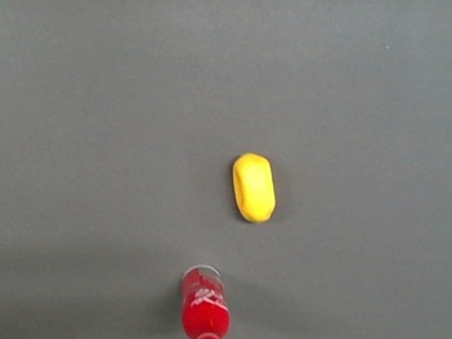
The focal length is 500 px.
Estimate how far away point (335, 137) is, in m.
0.60
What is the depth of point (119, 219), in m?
0.62
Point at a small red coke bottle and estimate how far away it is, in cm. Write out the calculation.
Pixel: (206, 320)
Opposite edges: (182, 317), (228, 317)
Size in pixels = 228 − 182 = 46 px
Actual size ≈ 4.9 cm
Depth = focal length × actual size ÷ size in pixels = 500 × 4.9 ÷ 46 = 53.3 cm
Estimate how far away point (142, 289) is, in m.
0.65
